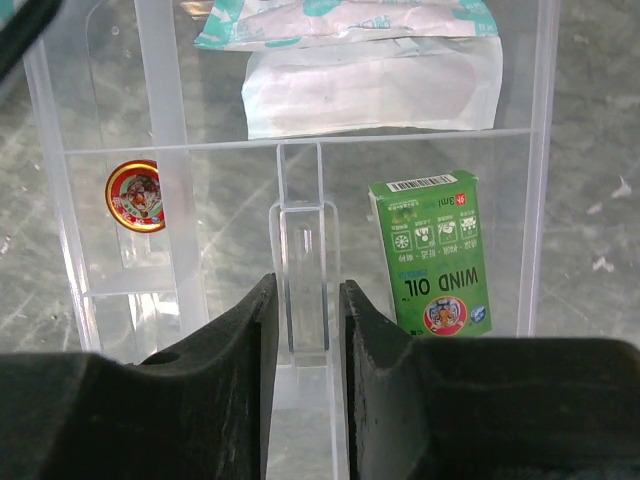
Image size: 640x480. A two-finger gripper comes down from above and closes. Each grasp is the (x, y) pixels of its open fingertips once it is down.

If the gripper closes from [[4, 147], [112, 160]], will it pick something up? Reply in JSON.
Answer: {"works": true}

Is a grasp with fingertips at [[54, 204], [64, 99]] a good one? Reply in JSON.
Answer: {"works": false, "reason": "slips"}

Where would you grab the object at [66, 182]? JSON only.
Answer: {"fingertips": [[3, 152], [103, 150]]}

